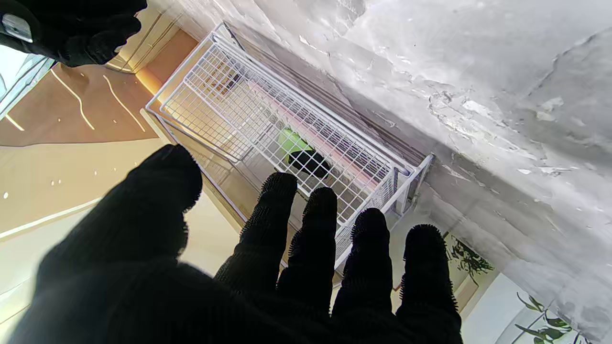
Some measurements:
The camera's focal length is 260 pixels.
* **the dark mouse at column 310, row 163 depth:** 42.8 centimeters
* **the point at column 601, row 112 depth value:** 9.9 centimeters
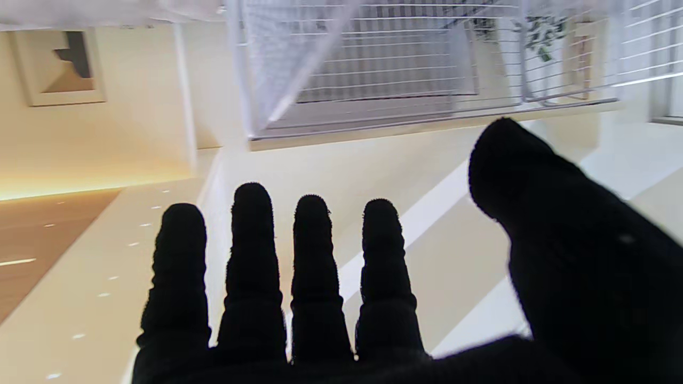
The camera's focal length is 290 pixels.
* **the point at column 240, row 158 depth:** 45.7 centimeters
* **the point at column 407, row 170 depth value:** 50.7 centimeters
